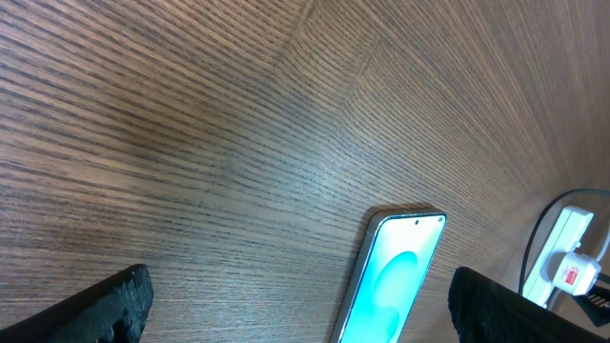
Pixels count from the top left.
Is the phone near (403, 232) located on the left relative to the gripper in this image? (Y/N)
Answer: N
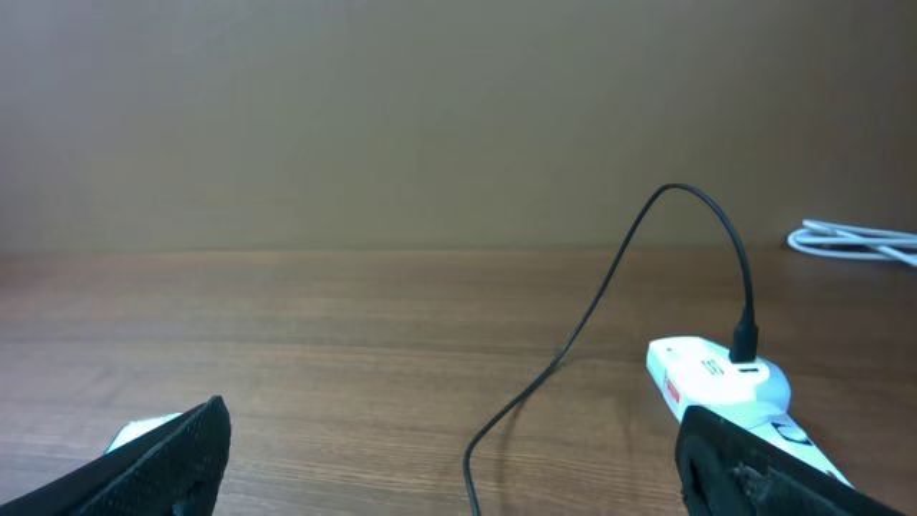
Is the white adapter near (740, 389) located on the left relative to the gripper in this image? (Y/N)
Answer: N
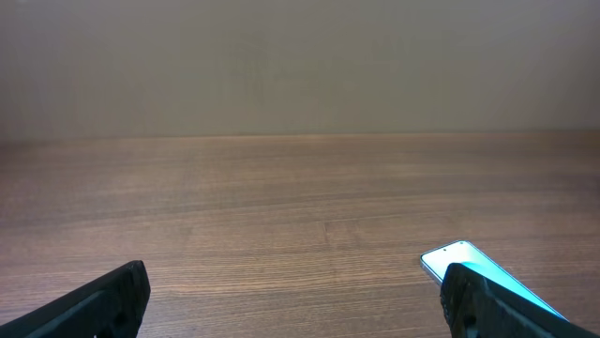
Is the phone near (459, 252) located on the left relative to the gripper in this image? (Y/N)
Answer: N
